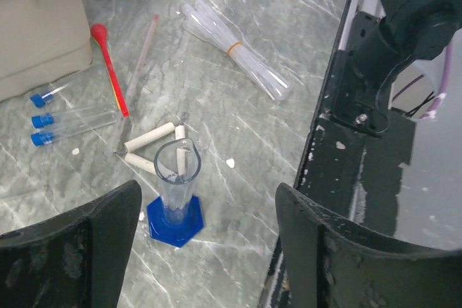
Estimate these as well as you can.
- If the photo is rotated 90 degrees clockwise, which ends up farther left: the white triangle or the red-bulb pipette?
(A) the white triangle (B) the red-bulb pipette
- (A) the white triangle
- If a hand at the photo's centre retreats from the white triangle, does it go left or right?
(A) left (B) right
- (B) right
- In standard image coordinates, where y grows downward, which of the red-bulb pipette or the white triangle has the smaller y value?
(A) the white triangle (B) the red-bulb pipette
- (B) the red-bulb pipette
